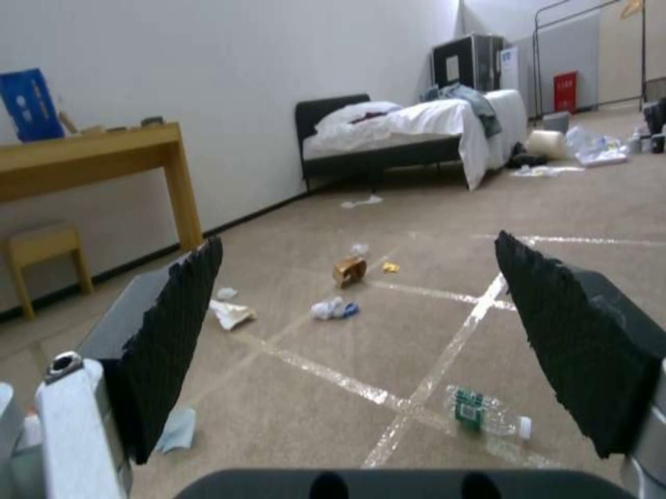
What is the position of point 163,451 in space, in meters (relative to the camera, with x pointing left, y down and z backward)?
(0.458, 0.408, -0.895)

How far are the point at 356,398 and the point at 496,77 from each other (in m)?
6.463

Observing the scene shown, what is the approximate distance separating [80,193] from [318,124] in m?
2.452

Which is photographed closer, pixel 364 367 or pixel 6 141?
pixel 364 367

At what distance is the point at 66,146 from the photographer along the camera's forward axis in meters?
2.082

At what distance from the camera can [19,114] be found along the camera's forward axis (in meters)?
2.006

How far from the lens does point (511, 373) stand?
2.897 feet

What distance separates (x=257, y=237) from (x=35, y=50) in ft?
5.808

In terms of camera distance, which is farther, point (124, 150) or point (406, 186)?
point (406, 186)

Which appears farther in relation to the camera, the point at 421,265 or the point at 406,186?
the point at 406,186

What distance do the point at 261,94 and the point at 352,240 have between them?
205.6 centimetres

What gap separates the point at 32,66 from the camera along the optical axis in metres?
2.283

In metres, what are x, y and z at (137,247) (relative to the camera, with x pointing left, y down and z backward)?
(1.617, -0.011, -2.755)

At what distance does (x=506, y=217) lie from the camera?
77.35 inches

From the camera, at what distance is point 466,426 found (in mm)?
772

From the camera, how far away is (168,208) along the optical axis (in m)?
2.936

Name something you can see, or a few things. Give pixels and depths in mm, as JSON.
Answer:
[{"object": "bottle", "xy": [485, 413], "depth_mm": 741}]

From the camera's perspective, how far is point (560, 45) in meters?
5.840
